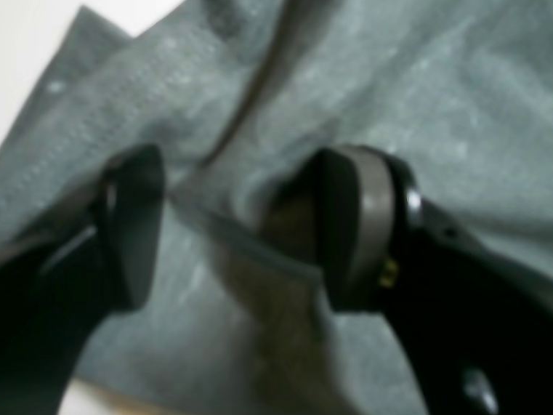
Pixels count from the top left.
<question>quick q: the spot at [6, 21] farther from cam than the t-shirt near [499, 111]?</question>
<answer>No</answer>
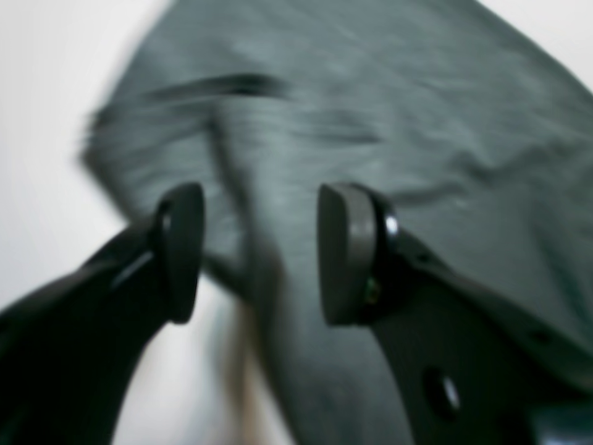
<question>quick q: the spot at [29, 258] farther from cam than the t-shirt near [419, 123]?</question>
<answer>No</answer>
